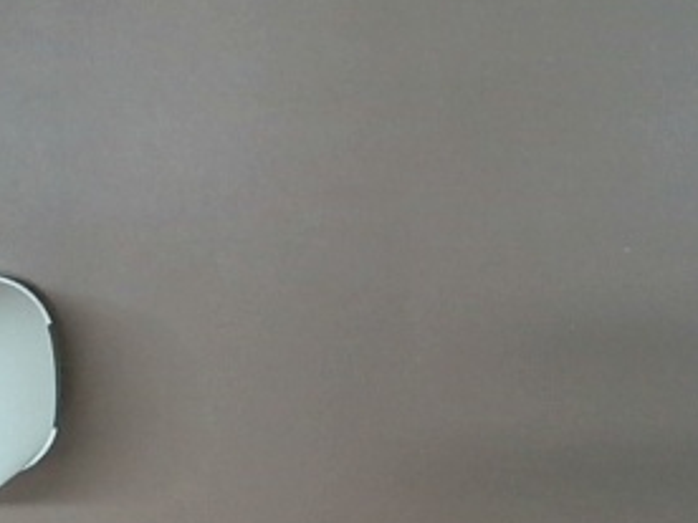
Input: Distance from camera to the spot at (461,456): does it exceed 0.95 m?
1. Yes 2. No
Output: 2. No
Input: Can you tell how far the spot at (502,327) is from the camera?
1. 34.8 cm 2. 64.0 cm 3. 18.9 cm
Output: 2. 64.0 cm
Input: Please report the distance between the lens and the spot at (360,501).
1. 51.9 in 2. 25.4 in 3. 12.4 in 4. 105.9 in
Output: 2. 25.4 in
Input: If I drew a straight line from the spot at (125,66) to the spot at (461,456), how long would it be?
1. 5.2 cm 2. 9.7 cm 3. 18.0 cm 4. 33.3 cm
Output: 4. 33.3 cm
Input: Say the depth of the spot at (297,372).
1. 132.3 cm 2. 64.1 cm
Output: 2. 64.1 cm
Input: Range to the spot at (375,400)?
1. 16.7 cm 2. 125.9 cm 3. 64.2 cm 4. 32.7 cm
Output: 3. 64.2 cm
